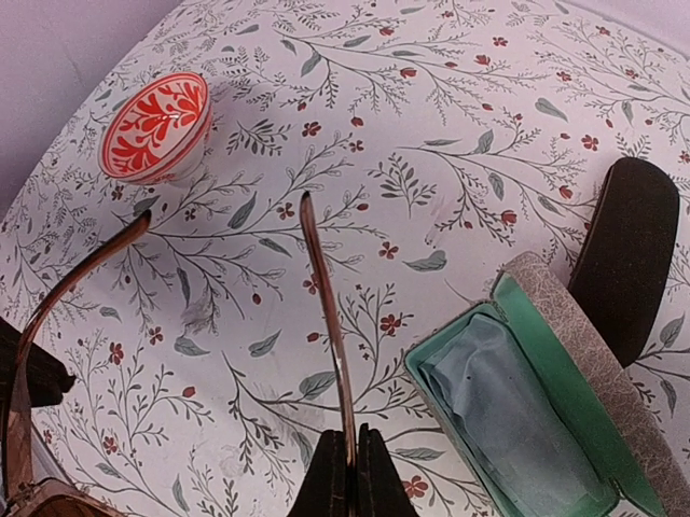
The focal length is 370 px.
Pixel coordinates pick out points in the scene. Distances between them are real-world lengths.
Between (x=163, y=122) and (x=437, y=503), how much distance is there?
0.383 metres

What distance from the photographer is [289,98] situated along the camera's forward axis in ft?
1.039

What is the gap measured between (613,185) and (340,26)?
315mm

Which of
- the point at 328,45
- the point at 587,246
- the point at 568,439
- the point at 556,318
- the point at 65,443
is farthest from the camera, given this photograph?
the point at 328,45

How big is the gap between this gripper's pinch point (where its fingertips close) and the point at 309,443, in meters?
0.133

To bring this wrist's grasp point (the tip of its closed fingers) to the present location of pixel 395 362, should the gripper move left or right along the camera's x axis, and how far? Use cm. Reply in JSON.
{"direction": "right", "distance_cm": 2.8}

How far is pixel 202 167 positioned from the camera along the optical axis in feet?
1.004

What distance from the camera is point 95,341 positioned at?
262mm

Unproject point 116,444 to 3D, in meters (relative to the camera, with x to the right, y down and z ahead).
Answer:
(-0.181, 0.149, 0.225)

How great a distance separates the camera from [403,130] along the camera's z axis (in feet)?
0.916

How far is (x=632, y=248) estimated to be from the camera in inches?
6.92

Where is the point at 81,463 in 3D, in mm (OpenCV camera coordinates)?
(-227, 178, 222)

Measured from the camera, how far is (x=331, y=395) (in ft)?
0.710

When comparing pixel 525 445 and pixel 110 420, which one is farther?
pixel 110 420

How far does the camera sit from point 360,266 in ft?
0.802

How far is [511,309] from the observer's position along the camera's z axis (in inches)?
6.84

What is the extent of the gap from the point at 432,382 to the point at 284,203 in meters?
0.167

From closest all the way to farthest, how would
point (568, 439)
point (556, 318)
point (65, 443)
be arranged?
1. point (556, 318)
2. point (568, 439)
3. point (65, 443)

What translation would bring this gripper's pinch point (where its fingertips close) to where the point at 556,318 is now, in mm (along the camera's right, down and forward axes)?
(84, -27, 37)

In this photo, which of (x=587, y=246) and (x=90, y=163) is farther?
(x=90, y=163)

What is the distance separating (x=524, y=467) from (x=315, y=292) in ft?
0.576

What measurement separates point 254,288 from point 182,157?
114mm

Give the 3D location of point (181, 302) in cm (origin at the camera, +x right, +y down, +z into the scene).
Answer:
(-12.5, 3.5, 25.9)

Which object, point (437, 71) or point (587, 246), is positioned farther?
point (437, 71)

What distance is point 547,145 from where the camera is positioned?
252 mm

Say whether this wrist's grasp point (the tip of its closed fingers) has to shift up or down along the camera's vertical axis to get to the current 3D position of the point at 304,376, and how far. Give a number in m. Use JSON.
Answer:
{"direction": "down", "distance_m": 0.024}

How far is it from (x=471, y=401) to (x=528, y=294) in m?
0.082
